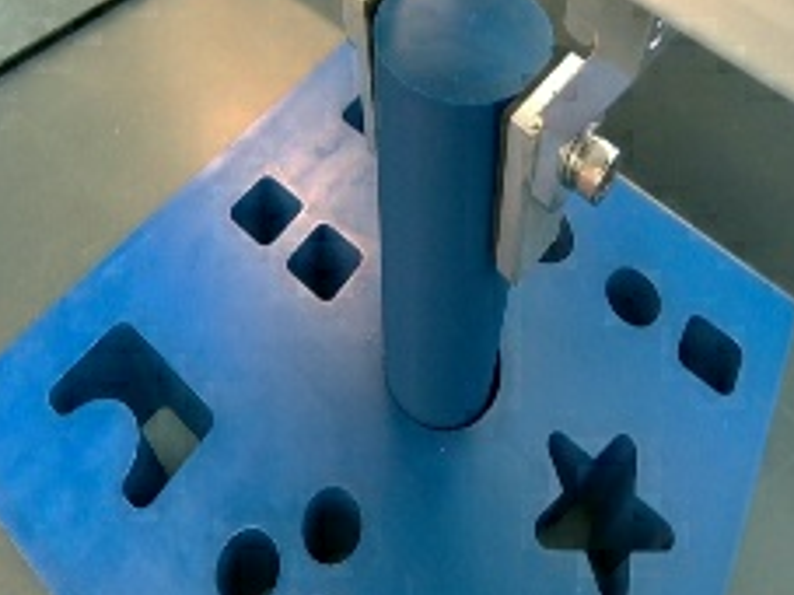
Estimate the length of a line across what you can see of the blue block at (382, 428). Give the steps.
Physical size: about 25.0 cm
Edges: (26, 336), (743, 522)
Size in pixels = sqrt((743 - 26)^2 + (522 - 336)^2) = 741 px
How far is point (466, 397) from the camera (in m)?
0.172
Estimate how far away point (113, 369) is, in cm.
20.1
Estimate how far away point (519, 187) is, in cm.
11.4
